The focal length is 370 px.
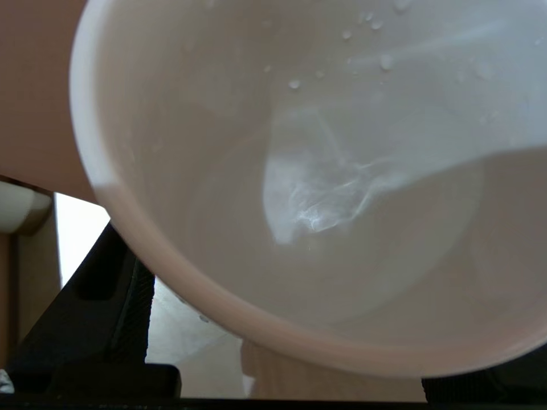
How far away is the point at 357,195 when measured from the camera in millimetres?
129

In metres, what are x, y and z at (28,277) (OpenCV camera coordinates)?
(-1.172, 0.346, 1.666)

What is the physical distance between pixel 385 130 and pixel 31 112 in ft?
1.06

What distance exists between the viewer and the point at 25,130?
0.33 m

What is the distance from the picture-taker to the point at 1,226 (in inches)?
62.98

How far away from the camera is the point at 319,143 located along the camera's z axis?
0.13 meters

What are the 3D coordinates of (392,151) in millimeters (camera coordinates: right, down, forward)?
(38, -17, 124)

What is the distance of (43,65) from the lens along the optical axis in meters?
0.28

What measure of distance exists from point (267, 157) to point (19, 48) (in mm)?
255

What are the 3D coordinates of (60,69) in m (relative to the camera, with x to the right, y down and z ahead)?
(-0.177, -0.112, 0.293)

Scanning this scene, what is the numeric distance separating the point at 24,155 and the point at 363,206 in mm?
355

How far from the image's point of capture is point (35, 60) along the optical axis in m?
0.28

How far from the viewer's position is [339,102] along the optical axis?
0.412ft

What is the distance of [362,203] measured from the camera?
0.13 meters

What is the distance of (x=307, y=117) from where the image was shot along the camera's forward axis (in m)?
0.13
